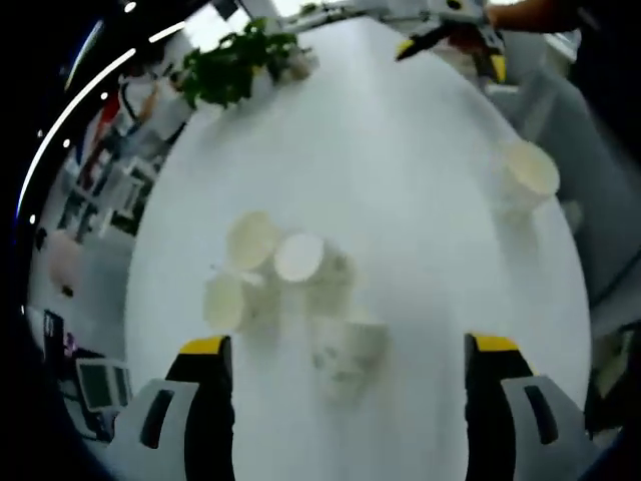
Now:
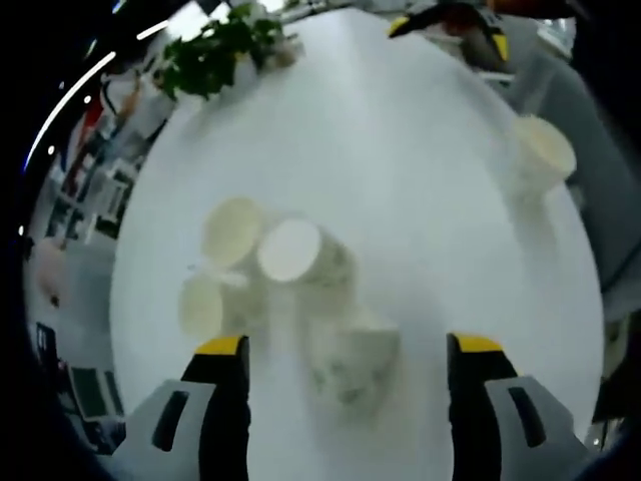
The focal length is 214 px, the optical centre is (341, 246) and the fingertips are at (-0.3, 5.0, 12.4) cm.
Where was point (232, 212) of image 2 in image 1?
[252, 224]
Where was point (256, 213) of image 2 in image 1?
[273, 226]
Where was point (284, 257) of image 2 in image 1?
[295, 263]
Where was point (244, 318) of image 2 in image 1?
[260, 311]
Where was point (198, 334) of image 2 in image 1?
[220, 325]
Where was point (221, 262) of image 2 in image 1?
[243, 264]
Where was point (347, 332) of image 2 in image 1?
[342, 326]
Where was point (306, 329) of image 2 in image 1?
[310, 321]
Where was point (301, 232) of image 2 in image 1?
[309, 244]
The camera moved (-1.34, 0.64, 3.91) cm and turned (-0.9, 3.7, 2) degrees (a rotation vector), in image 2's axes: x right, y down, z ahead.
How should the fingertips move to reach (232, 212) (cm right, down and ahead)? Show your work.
Match in image 1: (252, 224)
Lens distortion: too large to triangulate
Depth ≈ 17.4 cm
Right of the camera ≈ -9.9 cm
Down from the camera ≈ -3.0 cm
From the fingertips = (right, down, depth) − fingertips = (-9.9, -3.0, 17.4) − (-0.3, 5.0, 12.4) = (-9.6, -8.0, 5.0) cm
Is that point where the fingertips would close? no
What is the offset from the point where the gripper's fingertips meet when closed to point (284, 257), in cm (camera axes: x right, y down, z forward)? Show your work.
Match in image 1: (295, 263)
Lens distortion: small
Without the rotation = (295, 263) rotated by (0.9, -3.7, -2) degrees = (281, 262)
Shift in y = 262 − 257 = 5 px, too small to triangulate
Depth ≈ 14.4 cm
Right of the camera = (x − centre x) × depth / focal length = (284 − 341) × 14.4 / 214 = -3.8 cm
Down from the camera = (y − centre y) × depth / focal length = (257 − 246) × 14.4 / 214 = 0.7 cm
From the fingertips = (right, down, depth) − fingertips = (-3.8, 0.7, 14.4) − (-0.3, 5.0, 12.4) = (-3.5, -4.3, 2.0) cm
Is that point where the fingertips would close? no
